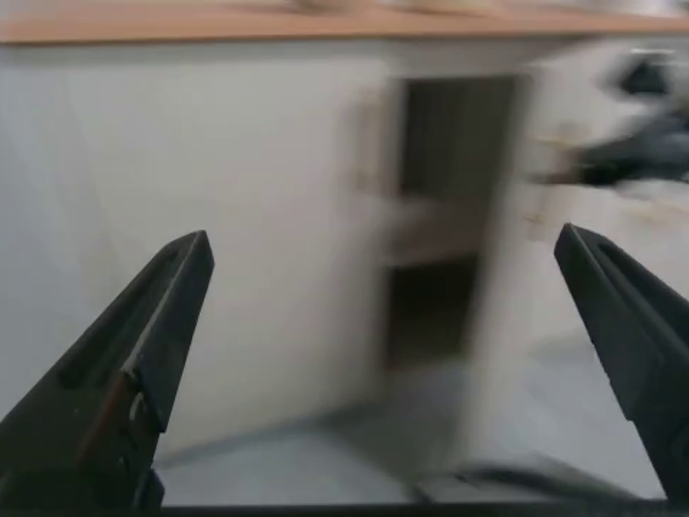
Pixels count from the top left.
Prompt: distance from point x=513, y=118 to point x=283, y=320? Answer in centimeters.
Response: About 49.5 centimeters apart.

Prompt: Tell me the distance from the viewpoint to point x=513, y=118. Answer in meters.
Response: 0.744 meters from the camera.

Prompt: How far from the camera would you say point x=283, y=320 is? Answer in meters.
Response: 0.777 meters from the camera.

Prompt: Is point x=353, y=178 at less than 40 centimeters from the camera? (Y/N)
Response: N.

